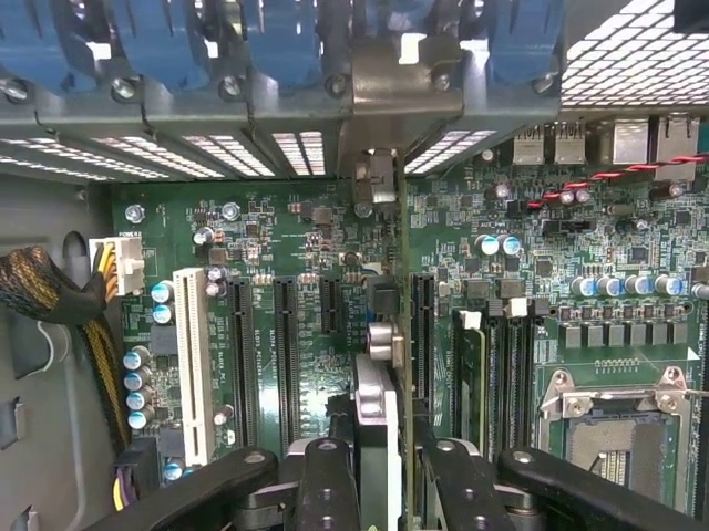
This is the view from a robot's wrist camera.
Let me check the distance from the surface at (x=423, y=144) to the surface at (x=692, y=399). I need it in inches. Roughly 7.8 inches in a straight line.
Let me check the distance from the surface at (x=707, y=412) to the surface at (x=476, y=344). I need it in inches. Roughly 5.3 inches in a straight line.
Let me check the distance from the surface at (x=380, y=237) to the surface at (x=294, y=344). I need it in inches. Roughly 2.4 inches in a straight line.
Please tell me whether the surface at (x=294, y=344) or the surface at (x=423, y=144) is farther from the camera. The surface at (x=294, y=344) is farther.
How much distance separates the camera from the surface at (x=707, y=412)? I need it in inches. Looks like 8.3 inches.
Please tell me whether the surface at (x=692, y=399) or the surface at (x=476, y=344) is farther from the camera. The surface at (x=692, y=399) is the farther one.
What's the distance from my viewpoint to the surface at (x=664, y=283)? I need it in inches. I'd say 7.8 inches.
